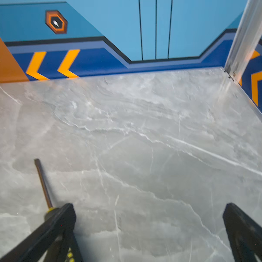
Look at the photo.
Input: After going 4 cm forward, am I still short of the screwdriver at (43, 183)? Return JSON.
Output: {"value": true}
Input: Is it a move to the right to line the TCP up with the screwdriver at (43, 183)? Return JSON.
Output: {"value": false}
